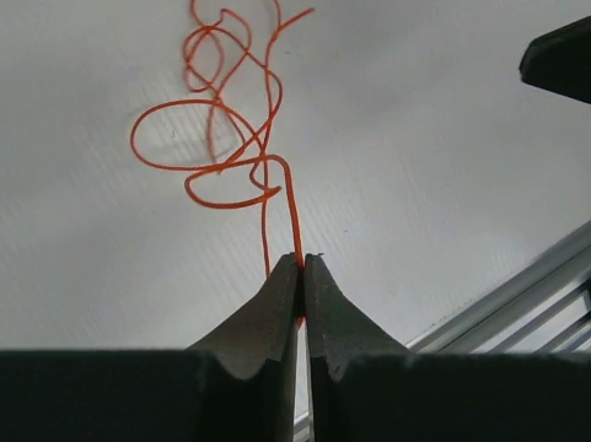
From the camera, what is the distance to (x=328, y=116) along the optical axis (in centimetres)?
30.9

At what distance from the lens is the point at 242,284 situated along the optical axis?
30.9 centimetres

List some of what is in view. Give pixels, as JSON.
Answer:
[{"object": "cables", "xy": [232, 93]}]

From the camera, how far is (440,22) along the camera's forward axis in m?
0.325

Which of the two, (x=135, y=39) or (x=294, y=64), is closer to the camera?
(x=135, y=39)

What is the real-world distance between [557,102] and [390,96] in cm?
15.1

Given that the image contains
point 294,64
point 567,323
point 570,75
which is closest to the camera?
point 570,75

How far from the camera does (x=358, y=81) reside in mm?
312

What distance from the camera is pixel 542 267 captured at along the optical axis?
1.291 feet

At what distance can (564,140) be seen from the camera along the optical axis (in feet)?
1.245

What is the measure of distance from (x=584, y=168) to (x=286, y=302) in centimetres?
38.2

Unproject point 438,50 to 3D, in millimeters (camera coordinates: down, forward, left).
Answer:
(-118, 328, -99)

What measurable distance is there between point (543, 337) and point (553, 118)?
18.2cm

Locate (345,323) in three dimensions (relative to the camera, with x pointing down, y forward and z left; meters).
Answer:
(0.019, 0.091, -0.009)

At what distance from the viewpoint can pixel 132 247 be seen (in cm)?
28.3

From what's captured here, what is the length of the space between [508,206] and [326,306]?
1.037 feet

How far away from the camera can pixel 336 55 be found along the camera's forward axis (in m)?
0.304

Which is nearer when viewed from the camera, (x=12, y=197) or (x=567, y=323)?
(x=12, y=197)
